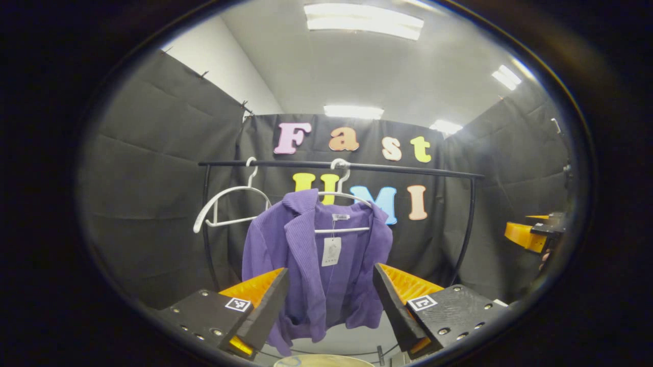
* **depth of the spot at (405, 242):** 108.2 centimeters
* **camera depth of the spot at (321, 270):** 40.9 centimeters
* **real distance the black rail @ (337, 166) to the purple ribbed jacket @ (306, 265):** 28.3 centimeters
